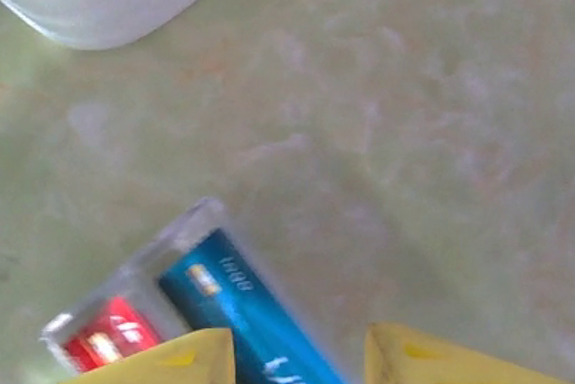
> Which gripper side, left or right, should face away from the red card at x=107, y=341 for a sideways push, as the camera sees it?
Right
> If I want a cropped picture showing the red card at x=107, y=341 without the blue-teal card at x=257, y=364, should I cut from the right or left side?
Right
